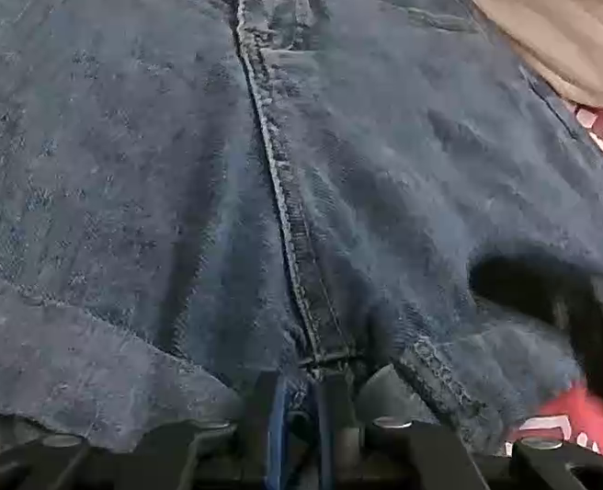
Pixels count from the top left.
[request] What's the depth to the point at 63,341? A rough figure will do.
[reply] Somewhere near 153 millimeters.
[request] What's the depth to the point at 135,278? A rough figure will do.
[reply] Somewhere near 177 millimeters.
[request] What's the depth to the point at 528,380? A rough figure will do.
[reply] Somewhere near 224 millimeters.
